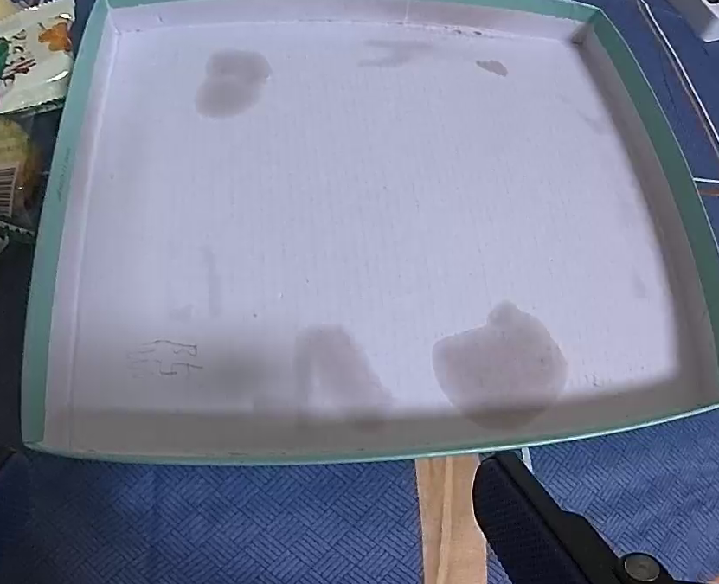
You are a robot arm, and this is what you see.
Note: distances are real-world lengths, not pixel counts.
(1) What distance is there between point (593, 281) and point (84, 221)? Reply in plain English.
Solution: Looks like 228 mm.
(2) Between point (356, 565) and point (270, 448), how far is it? Reply in plain English.
Solution: About 54 mm apart.
(3) How far away does point (472, 303) sit from the point where this was shot? Reply in plain English.
Solution: 216 mm or so.
(4) In three-dimensional space, how far apart are point (163, 186) and point (472, 303)? Reply in plain English.
Solution: roughly 140 mm
